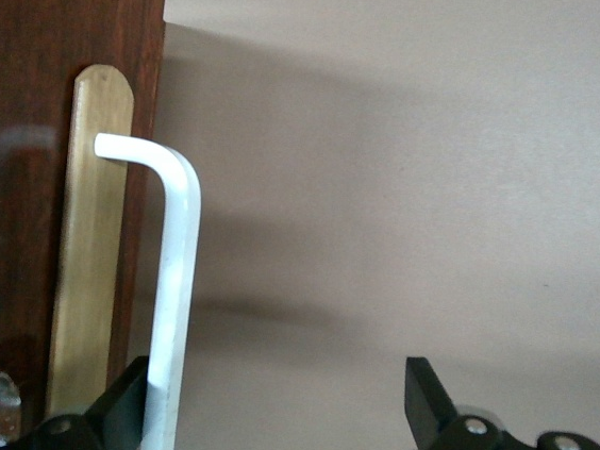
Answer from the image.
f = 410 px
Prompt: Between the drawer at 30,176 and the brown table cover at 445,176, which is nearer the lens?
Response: the drawer

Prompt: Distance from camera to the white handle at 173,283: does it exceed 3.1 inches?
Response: Yes

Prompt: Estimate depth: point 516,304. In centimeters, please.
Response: It's about 25.3 centimeters away.

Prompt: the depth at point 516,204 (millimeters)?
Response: Maybe 248 millimeters.

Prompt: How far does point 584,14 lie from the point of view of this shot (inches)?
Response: About 9.3 inches from the camera.

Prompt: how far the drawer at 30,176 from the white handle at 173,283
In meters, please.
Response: Looks like 0.053 meters.

